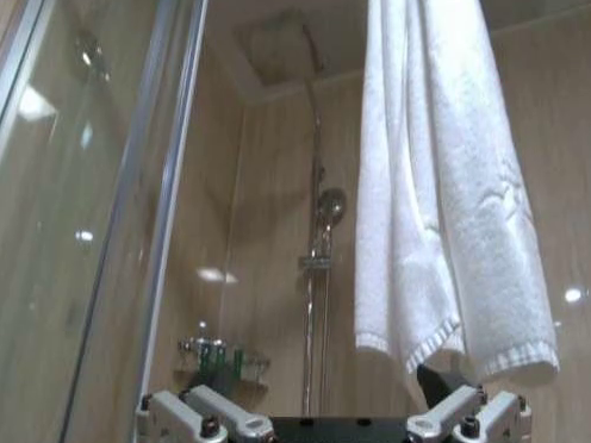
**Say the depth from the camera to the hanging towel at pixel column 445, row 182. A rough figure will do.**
about 525 millimeters

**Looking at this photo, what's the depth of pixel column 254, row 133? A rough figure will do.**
about 1565 millimeters

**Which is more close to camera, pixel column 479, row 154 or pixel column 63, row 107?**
pixel column 479, row 154

